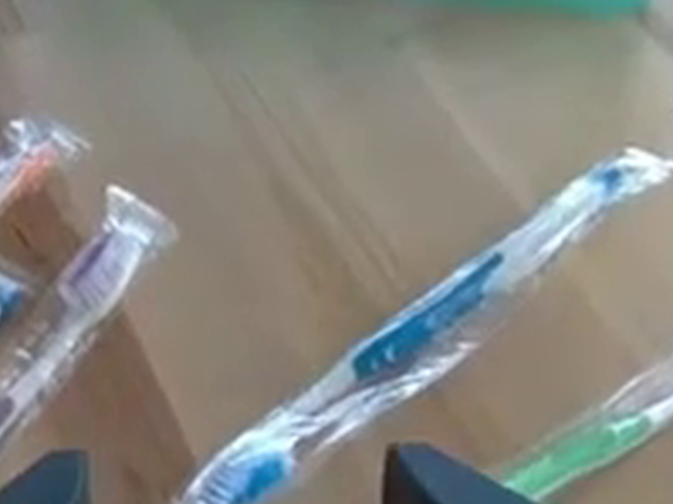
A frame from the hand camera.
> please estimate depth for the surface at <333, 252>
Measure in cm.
36.2
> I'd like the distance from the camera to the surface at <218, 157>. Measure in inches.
15.1
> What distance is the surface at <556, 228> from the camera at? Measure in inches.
14.4
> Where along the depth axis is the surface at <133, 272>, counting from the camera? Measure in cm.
34.9
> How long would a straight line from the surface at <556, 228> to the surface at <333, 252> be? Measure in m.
0.070
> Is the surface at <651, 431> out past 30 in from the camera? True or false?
False.
